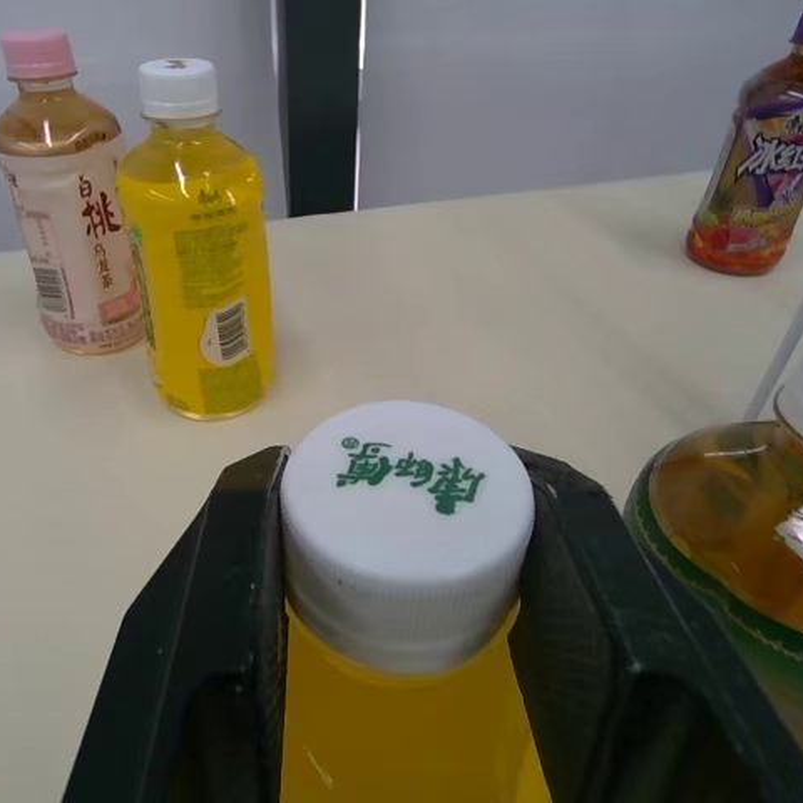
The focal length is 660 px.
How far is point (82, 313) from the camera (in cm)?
35.1
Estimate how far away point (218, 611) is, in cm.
6.2
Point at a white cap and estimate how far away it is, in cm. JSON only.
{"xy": [405, 497], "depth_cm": 7.9}
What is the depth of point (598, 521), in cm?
7.2
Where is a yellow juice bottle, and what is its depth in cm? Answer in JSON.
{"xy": [189, 184], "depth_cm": 26.0}
